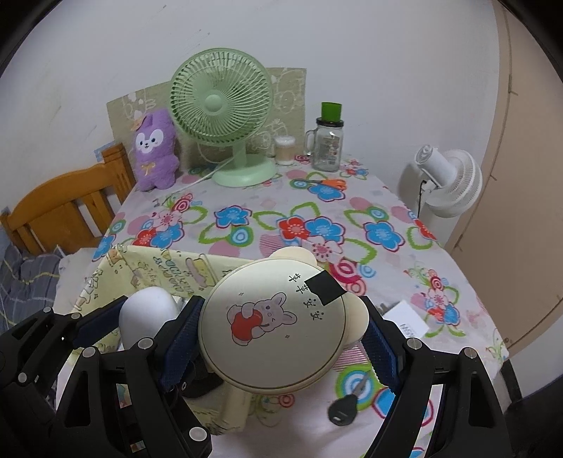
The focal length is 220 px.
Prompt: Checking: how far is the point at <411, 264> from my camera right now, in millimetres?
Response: The camera sees the point at <411, 264> at a depth of 314 mm.

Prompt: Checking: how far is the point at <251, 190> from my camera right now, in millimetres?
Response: The camera sees the point at <251, 190> at a depth of 485 mm.

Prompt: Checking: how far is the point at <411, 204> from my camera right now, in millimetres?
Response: The camera sees the point at <411, 204> at a depth of 886 mm.

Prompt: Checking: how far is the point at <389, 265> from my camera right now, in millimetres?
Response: The camera sees the point at <389, 265> at a depth of 314 mm.

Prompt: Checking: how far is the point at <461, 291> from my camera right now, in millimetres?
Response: The camera sees the point at <461, 291> at a depth of 263 mm.

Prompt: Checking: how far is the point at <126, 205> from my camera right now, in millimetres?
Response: The camera sees the point at <126, 205> at a depth of 466 mm.

